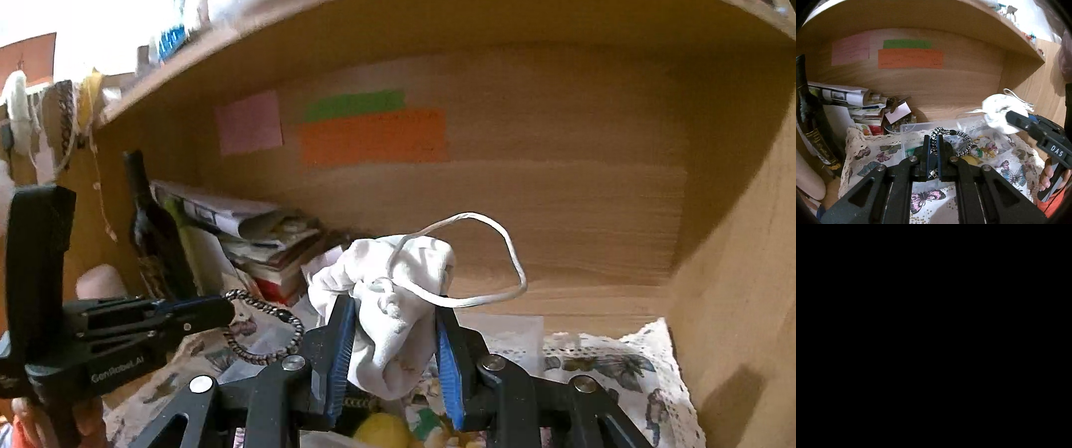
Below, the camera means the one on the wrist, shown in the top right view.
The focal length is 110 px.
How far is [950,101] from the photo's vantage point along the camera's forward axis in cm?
41.7

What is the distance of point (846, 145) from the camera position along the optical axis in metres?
0.199

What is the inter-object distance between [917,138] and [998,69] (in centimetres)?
45.8

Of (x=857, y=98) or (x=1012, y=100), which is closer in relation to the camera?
(x=1012, y=100)

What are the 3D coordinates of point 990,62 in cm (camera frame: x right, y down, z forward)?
(24.6, -21.0, 37.5)

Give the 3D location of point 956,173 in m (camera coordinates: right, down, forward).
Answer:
(0.017, 0.046, 0.068)

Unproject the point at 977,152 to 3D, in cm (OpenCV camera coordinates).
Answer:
(10.6, 9.8, 22.6)

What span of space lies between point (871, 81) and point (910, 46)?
16.2cm

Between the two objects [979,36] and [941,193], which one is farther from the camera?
[979,36]

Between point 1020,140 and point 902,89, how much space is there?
50.8 cm

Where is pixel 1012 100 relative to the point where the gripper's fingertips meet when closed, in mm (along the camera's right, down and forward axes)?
(125, -52, 2)

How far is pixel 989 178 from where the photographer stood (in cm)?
5.4

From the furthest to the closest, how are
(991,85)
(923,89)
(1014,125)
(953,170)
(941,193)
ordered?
(991,85) → (923,89) → (941,193) → (1014,125) → (953,170)

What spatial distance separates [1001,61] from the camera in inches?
15.13

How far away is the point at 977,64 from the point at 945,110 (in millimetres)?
227

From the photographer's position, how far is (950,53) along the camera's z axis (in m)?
0.315

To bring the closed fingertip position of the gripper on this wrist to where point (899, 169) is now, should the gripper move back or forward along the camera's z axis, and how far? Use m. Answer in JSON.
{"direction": "back", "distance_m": 0.063}

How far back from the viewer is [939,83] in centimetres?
36.3

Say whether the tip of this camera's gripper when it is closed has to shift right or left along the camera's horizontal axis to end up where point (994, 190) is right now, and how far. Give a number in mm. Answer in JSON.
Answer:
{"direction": "right", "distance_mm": 38}

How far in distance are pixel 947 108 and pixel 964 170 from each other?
0.367 m

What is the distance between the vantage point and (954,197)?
166 millimetres

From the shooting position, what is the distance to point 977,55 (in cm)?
34.2

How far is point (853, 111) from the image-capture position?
192 mm

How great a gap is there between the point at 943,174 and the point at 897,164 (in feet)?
0.673

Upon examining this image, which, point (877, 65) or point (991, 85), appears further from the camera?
point (991, 85)

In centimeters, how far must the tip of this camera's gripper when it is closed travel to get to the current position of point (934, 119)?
30.5

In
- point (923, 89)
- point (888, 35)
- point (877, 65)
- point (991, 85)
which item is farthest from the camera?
point (991, 85)
